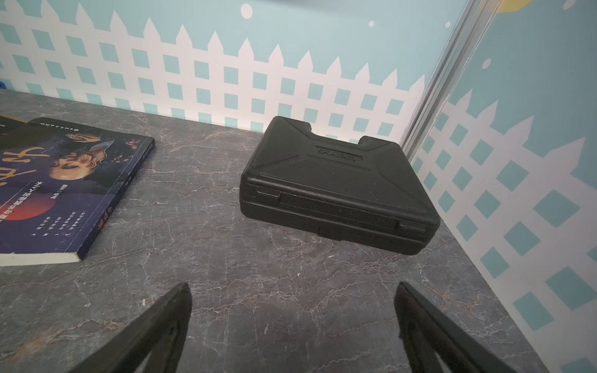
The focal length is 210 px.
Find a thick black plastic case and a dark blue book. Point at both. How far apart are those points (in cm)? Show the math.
Thick black plastic case: pixel (332, 188), depth ≈ 24.1 cm
Dark blue book: pixel (69, 166), depth ≈ 26.0 cm
Difference in the image plane ≈ 32.6 cm
Depth difference = 26.0 − 24.1 = 1.9 cm
Straight-line distance = √(difference in the image plane² + depth difference²) = √(32.6² + 1.9²) = 32.7 cm
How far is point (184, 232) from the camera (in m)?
0.24
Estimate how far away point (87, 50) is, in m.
0.42
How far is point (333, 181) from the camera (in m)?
0.25
